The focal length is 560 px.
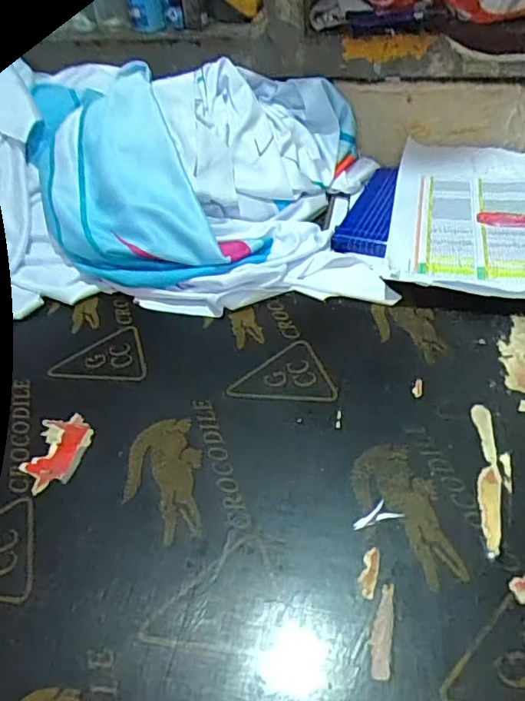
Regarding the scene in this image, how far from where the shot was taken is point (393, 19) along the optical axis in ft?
2.100

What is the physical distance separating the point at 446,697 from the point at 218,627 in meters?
0.127

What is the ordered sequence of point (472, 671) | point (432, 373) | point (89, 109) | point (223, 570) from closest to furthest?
1. point (472, 671)
2. point (223, 570)
3. point (432, 373)
4. point (89, 109)

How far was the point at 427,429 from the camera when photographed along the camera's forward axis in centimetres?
42.3

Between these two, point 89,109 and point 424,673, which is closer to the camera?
point 424,673

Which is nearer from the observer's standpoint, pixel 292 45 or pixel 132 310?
pixel 132 310

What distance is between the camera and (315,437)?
0.429 meters

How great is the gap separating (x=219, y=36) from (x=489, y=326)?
45.5 cm

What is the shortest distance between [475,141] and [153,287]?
44.2 cm

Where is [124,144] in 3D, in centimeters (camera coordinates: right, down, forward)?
(-14.6, -21.8, 59.3)

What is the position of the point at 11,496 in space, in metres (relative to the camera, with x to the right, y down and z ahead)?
(-0.182, 0.105, 0.404)

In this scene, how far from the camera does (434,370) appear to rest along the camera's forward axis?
0.473 m

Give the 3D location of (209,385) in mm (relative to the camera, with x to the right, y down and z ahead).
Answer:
(-45, 30, 475)

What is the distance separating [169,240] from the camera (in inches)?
21.84

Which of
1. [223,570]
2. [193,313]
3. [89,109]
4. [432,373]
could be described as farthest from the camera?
[89,109]

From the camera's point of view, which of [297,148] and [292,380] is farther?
[297,148]

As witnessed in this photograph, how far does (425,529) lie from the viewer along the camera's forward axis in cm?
36.1

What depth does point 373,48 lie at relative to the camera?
0.626 m

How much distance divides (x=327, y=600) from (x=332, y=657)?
0.103ft

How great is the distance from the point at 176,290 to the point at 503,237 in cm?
33.4

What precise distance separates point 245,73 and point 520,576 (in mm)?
582

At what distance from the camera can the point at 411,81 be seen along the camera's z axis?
65.2cm

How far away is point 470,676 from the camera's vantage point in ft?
0.971
